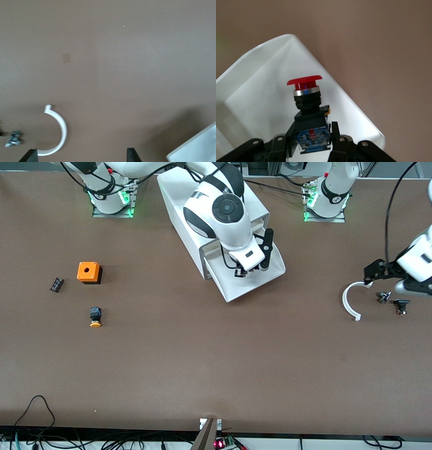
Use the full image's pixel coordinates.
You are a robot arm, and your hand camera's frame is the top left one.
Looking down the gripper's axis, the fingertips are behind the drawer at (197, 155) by 21.8 centimeters.
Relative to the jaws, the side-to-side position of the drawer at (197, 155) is 28.3 centimeters right.
